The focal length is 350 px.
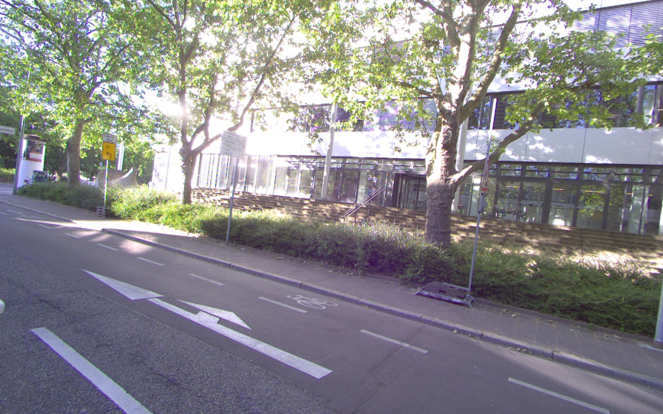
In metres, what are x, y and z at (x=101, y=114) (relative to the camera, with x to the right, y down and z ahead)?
(-13.29, -5.10, 20.18)

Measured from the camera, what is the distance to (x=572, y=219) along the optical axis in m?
20.0

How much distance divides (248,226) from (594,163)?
1670 centimetres

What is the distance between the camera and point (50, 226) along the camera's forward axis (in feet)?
37.3

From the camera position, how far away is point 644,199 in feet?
52.7

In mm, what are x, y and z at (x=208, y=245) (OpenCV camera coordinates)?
(-3896, 1178, 10991)

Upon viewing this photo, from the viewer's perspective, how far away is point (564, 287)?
22.7 ft

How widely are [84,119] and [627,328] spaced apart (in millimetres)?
24570

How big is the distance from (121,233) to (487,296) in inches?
437

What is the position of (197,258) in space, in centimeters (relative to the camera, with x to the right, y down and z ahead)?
(-355, 133, 917)

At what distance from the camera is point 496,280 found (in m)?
7.24

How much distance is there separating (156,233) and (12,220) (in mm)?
4629

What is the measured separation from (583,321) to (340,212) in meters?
12.7

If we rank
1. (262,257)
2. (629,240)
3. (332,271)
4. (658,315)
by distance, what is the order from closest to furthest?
(658,315)
(332,271)
(262,257)
(629,240)

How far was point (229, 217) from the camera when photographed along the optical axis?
1250 cm

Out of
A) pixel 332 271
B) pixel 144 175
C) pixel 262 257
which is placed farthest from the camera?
pixel 144 175

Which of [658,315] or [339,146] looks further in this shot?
[339,146]

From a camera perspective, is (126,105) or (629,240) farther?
(126,105)

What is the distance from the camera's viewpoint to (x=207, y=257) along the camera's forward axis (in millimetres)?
9144

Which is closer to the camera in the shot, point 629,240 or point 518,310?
point 518,310

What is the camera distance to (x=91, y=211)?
16663 mm

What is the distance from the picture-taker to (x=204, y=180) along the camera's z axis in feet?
110

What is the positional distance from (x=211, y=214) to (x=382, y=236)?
680cm
